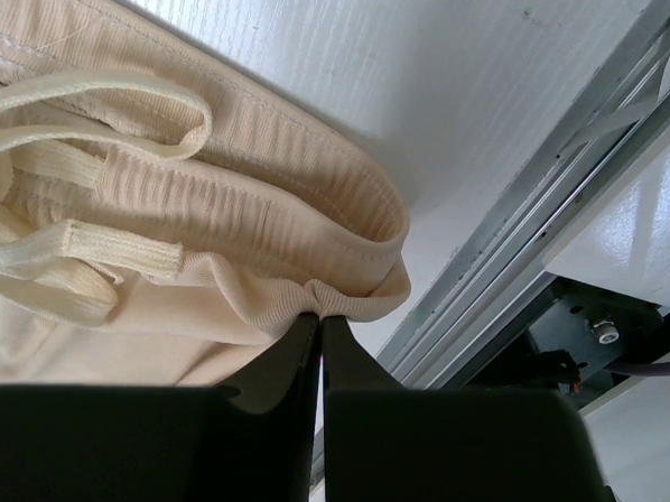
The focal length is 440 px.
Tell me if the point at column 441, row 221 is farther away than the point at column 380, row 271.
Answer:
Yes
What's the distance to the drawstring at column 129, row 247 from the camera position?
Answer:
156 millimeters
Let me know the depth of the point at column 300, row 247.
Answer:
159 millimeters
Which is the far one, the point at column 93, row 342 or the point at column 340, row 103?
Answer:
The point at column 93, row 342
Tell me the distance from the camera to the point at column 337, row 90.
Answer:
147 millimeters
